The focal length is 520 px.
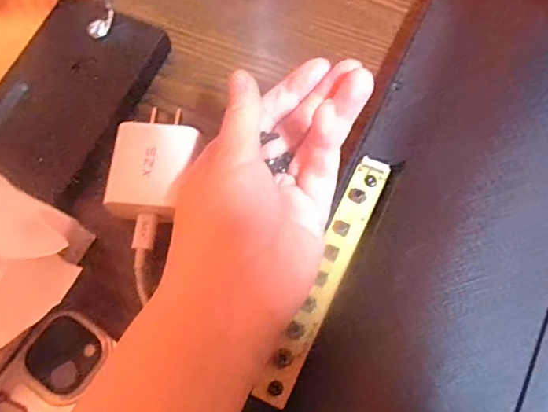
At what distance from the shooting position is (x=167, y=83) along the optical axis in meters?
0.292

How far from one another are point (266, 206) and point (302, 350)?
7.0 cm

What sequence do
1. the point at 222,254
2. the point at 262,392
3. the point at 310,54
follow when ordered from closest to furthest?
the point at 222,254 < the point at 262,392 < the point at 310,54

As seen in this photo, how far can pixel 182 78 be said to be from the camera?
293 millimetres

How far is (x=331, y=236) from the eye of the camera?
0.787 ft

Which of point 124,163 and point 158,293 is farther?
point 124,163

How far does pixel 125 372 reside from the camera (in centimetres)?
18.4

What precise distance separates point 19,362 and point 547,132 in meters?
0.259

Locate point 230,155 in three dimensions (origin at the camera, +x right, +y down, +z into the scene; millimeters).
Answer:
(-17, -20, 203)

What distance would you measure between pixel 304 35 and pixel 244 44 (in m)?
0.035

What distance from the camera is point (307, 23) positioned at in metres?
0.305

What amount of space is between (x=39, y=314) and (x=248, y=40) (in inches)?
7.32

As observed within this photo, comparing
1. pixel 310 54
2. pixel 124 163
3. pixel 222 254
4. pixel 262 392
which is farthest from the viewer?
pixel 310 54

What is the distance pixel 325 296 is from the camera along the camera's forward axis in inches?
9.14

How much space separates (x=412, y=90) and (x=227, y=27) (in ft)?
0.380

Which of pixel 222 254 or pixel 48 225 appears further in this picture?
pixel 48 225

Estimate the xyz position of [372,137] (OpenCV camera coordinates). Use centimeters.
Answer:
(4.9, -3.4, 25.9)

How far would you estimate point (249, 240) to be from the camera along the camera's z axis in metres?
0.192

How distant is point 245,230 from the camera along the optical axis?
0.630ft

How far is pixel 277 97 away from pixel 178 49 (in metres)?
0.094

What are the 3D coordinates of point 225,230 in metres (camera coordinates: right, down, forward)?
(-0.018, 0.009, 0.191)

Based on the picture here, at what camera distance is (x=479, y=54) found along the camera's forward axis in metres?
0.260
